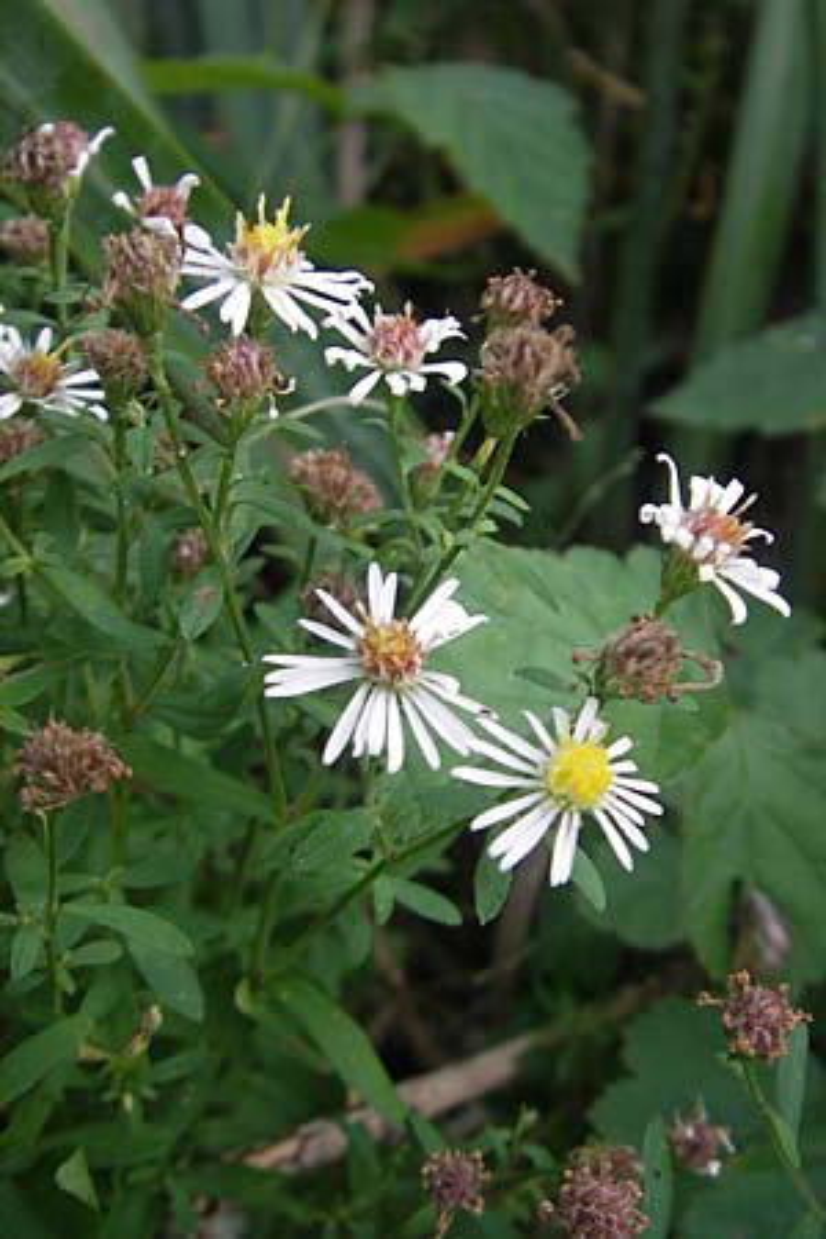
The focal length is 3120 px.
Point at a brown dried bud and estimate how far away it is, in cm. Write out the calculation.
Location: (648, 664)
Edge pixels: (574, 656), (719, 670)
Size in pixels = sqrt((719 - 574)^2 + (670 - 656)^2) = 146 px
Actual size: about 1.6 cm
Distance from the camera = focal length * actual size / size in pixels = 3120 * 1.6 / 146 = 34.2 cm
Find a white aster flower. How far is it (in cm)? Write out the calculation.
Location: (386, 673)
Edge pixels: (301, 620), (474, 742)
Size in pixels = sqrt((474 - 301)^2 + (742 - 620)^2) = 212 px
Actual size: about 2.4 cm
Distance from the camera = focal length * actual size / size in pixels = 3120 * 2.4 / 212 = 35.3 cm
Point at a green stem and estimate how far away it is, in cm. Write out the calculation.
Location: (221, 565)
Edge pixels: (155, 340), (282, 819)
Size in pixels = sqrt((282 - 155)^2 + (819 - 340)^2) = 496 px
Actual size: about 5.6 cm
Distance from the camera = focal length * actual size / size in pixels = 3120 * 5.6 / 496 = 35.2 cm
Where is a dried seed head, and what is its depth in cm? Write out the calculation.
Location: (64, 766)
Edge pixels: (17, 777), (117, 755)
Size in pixels = sqrt((117 - 17)^2 + (777 - 755)^2) = 102 px
Actual size: about 1.1 cm
Distance from the camera = focal length * actual size / size in pixels = 3120 * 1.1 / 102 = 33.6 cm
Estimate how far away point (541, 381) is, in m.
0.345
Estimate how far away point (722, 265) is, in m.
0.631
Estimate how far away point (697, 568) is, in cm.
35.2
